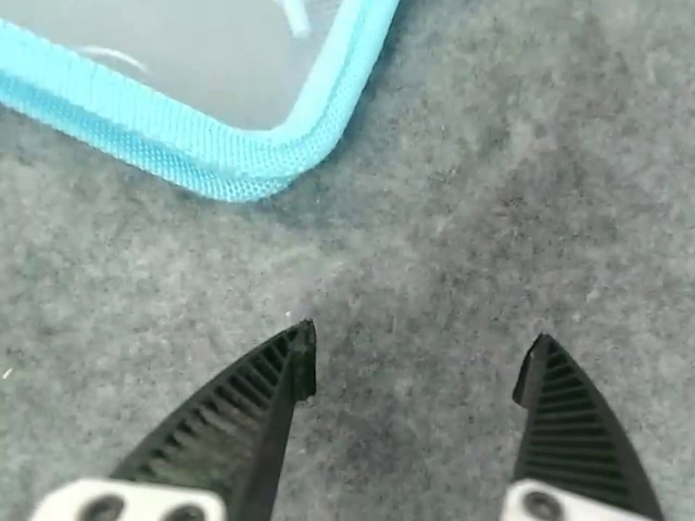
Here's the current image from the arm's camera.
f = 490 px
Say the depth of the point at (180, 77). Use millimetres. 139 mm from the camera.
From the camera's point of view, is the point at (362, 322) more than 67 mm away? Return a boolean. true
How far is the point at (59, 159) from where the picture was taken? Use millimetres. It's 133 mm away.
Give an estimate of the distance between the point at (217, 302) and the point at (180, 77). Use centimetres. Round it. Approximately 6 cm.
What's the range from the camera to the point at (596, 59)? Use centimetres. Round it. Around 15 cm.
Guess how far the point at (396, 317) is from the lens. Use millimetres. 139 mm or so.
